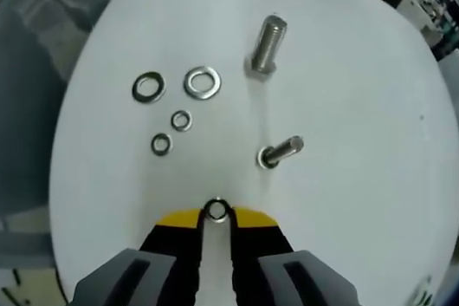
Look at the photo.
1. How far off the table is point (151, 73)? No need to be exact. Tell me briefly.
It's 0 cm up.
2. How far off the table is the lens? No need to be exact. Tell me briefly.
The camera is at 15 cm.
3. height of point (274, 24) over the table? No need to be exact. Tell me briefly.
Its height is 7 cm.
